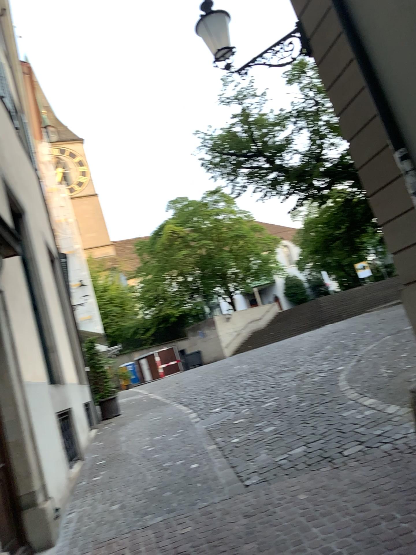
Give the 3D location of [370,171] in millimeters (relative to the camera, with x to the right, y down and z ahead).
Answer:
(1607, -1039, 4590)

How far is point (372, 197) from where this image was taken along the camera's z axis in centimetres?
470

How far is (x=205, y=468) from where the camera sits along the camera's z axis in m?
4.93

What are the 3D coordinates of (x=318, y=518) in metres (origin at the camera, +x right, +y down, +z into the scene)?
(0.78, 1.71, 3.27)

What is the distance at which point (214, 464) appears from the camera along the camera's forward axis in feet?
16.3

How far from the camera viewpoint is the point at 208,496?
4.26 meters

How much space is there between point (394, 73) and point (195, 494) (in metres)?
4.15

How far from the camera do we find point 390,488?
11.3 feet

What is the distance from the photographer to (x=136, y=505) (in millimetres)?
4453

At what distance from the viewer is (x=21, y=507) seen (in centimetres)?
420

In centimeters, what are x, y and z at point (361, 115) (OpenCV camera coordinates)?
(149, -156, 448)

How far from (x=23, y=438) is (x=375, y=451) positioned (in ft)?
10.8

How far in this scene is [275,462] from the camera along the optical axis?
4.67m

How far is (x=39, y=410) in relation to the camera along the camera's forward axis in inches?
186
